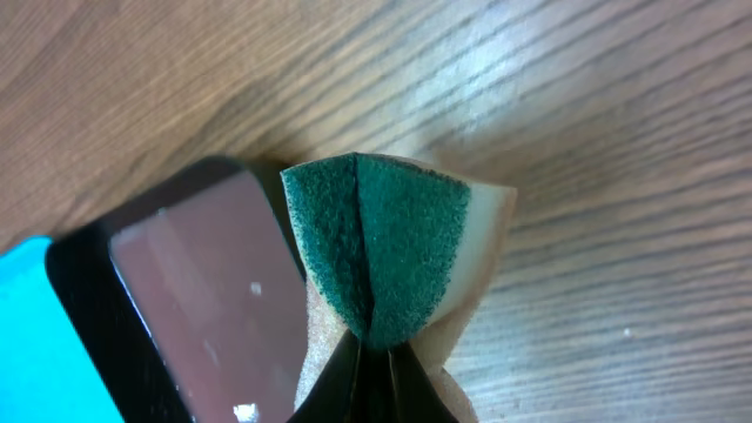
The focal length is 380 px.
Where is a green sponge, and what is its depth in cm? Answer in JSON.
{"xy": [380, 216], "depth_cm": 8.6}
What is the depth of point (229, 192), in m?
0.228
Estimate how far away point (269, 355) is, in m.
0.250
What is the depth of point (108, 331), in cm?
26.1
